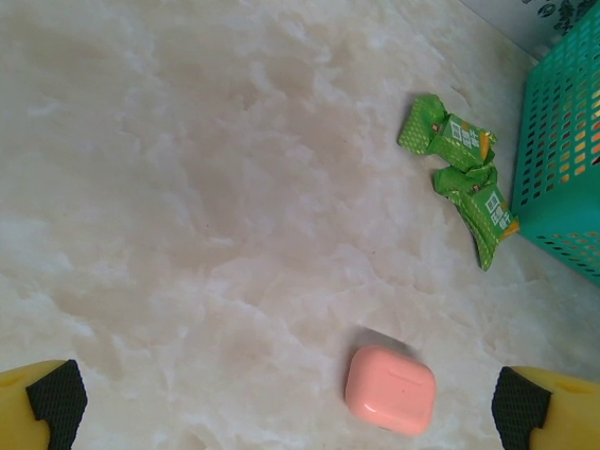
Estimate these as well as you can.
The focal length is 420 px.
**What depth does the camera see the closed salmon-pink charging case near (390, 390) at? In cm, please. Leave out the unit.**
24.3

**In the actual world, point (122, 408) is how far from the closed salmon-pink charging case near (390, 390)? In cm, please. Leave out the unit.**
14.7

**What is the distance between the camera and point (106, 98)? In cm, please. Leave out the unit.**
23.5

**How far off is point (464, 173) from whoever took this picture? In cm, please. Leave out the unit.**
34.6

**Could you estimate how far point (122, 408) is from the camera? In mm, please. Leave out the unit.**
196

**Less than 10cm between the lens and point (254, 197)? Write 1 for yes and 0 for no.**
0

